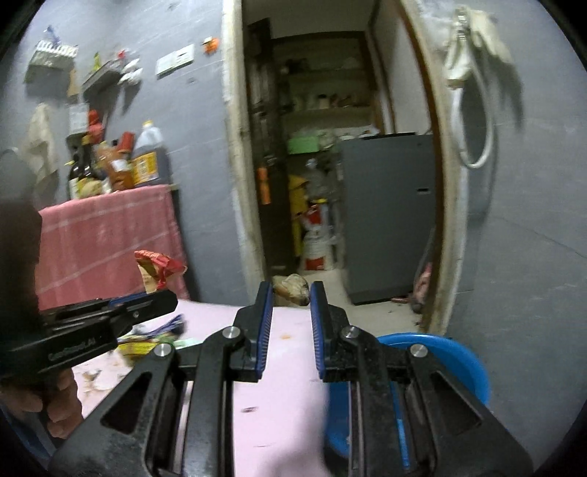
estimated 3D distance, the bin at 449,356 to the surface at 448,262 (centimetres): 49.5
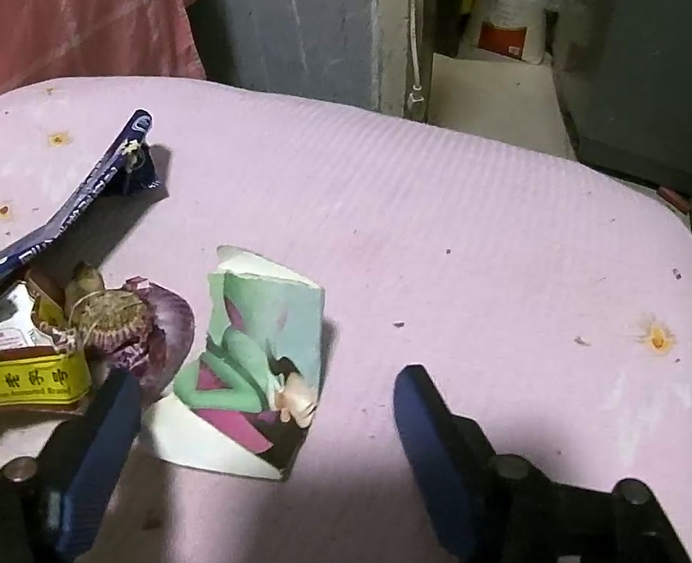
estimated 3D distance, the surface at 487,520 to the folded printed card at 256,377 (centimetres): 6.9
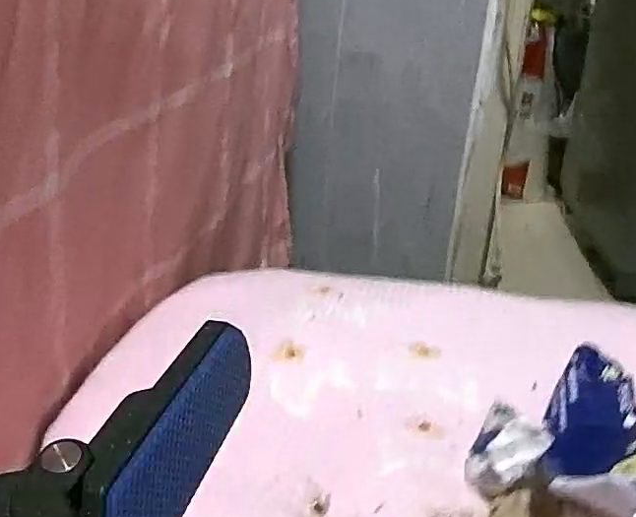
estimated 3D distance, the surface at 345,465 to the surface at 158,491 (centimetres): 17.0
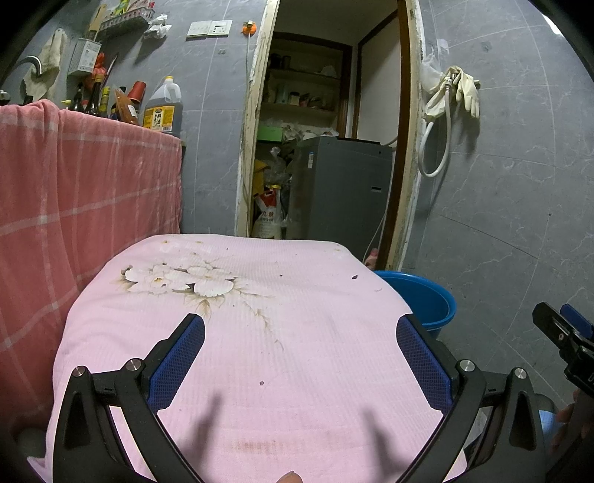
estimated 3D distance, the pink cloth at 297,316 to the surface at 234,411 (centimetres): 12.5
